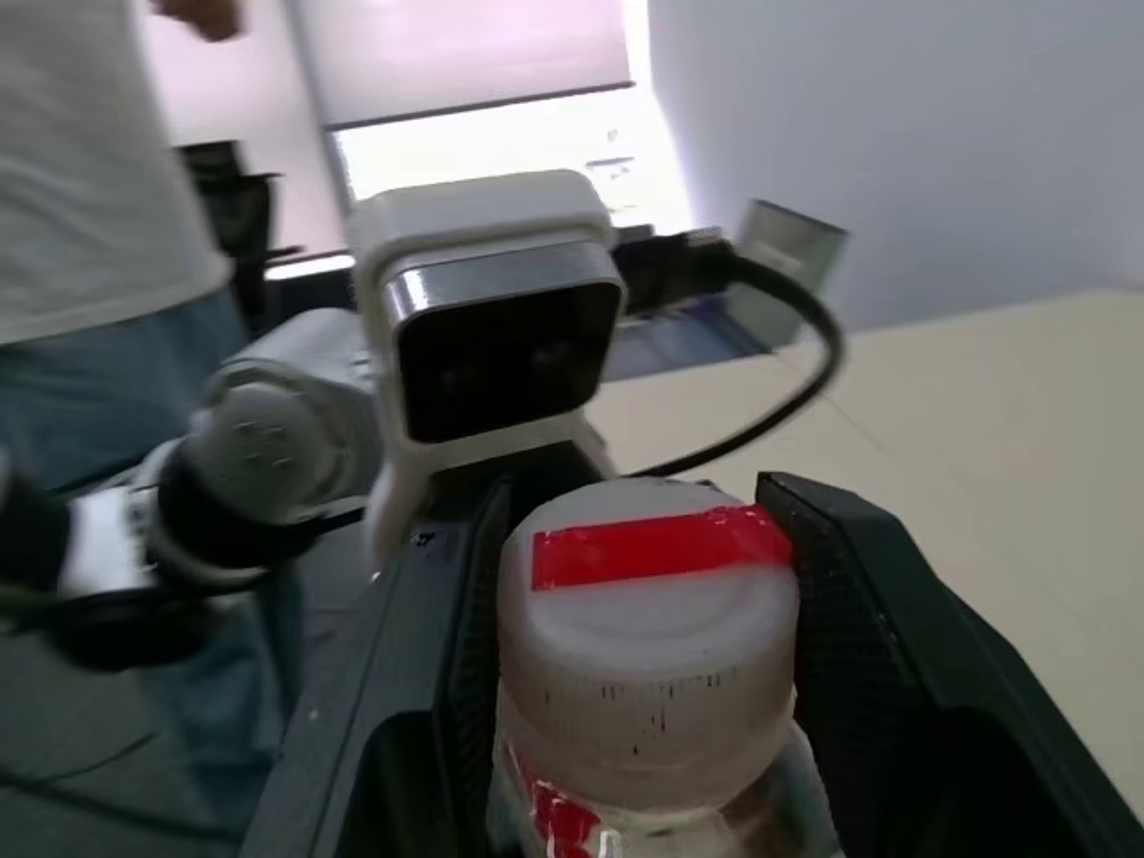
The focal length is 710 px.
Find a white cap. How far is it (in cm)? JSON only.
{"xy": [649, 687], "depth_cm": 7.5}
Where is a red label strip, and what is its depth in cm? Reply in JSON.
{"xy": [721, 537], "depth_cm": 8.2}
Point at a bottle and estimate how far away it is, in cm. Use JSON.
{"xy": [649, 740], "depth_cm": 7.6}
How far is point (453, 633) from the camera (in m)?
0.065
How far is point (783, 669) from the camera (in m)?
0.080
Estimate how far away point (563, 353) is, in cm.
12.5
